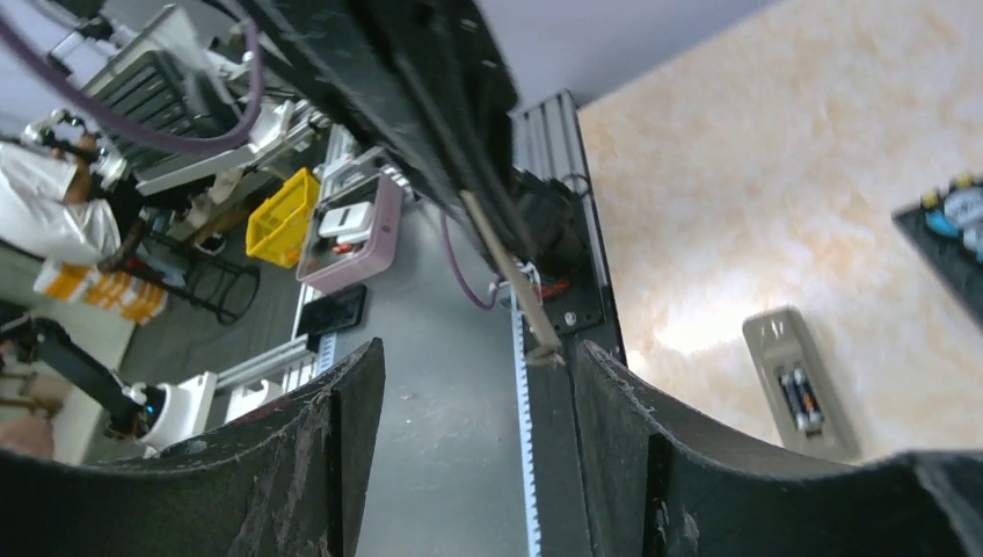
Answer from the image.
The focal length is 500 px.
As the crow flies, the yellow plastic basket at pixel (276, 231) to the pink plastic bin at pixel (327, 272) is 191 cm.
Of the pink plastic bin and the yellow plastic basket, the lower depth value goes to the pink plastic bin.
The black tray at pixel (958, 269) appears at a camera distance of 39 cm.
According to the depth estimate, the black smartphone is 84 cm from the camera.
